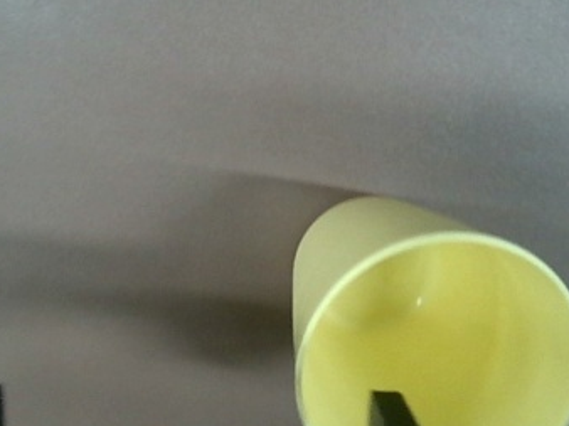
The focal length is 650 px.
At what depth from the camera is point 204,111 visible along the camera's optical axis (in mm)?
227

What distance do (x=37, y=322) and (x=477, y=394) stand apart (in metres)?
0.154

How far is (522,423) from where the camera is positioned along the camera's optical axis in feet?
0.623

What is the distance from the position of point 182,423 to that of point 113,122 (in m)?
0.119

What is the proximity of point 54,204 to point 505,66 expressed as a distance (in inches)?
6.61

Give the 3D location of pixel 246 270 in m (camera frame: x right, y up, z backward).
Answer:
(-0.014, -0.021, -0.242)

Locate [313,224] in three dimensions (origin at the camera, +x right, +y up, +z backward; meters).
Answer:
(0.010, -0.004, -0.236)

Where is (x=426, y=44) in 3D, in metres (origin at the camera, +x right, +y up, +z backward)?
(0.049, 0.059, -0.230)

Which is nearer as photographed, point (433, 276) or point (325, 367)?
point (325, 367)

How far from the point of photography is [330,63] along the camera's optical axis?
0.228 metres

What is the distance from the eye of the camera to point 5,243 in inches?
9.03

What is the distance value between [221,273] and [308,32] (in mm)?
92

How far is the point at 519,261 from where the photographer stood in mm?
183

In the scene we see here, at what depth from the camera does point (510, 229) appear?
25.1 cm

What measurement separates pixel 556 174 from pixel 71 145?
17.6 centimetres

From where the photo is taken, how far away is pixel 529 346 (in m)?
0.199

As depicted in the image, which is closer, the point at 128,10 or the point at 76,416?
the point at 128,10

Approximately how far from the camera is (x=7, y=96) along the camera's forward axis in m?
0.217

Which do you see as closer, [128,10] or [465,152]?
[128,10]

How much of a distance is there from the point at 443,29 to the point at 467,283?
0.289 ft

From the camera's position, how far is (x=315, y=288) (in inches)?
7.04
